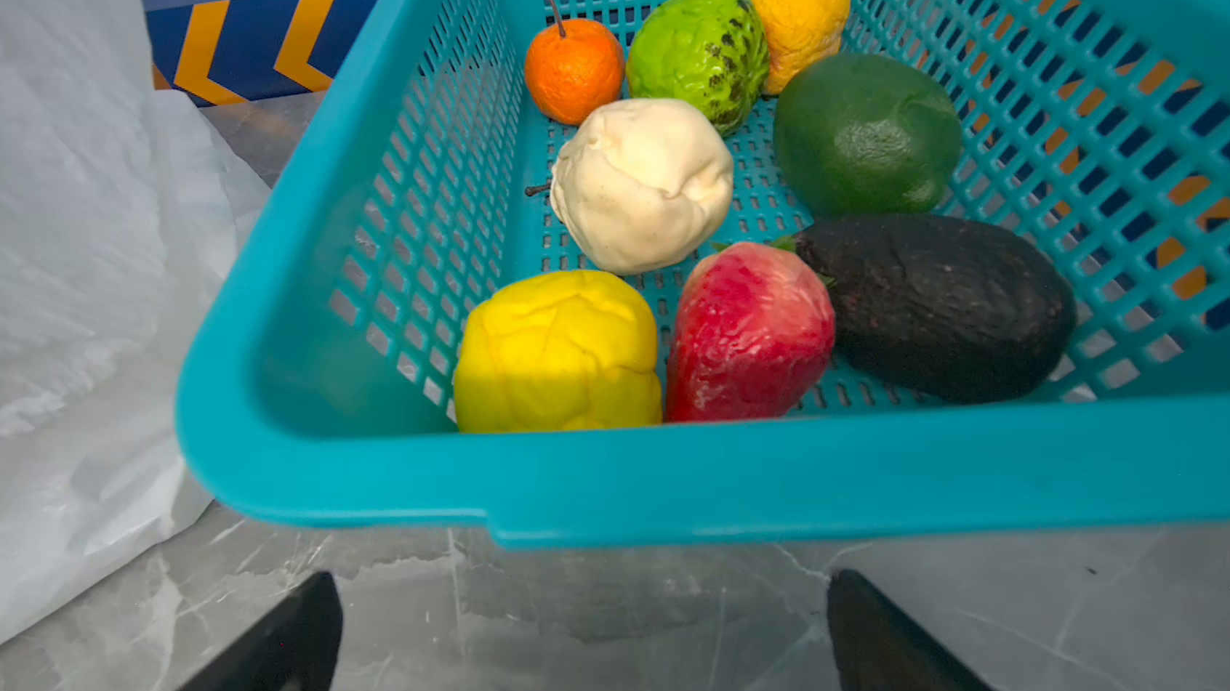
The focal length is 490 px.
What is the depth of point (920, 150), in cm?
19.1
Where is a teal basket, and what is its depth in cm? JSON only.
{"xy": [1115, 65], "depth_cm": 15.8}
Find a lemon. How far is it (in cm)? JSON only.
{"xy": [557, 355], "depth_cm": 13.2}
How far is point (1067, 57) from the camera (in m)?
0.172
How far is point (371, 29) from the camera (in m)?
0.170
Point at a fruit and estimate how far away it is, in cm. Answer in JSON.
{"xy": [868, 131], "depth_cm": 19.6}
